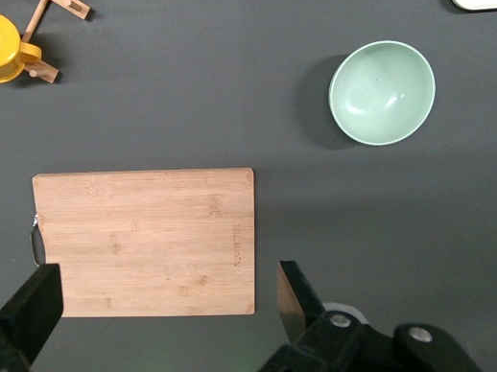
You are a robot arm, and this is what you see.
Should the jaws be shifted right to match up with the board at 146,243? Write 1 for yes and 0 for no. 0
Distance from the jaw tips to the board at 146,243 along the approach axis (metres)? Just the number. 0.397
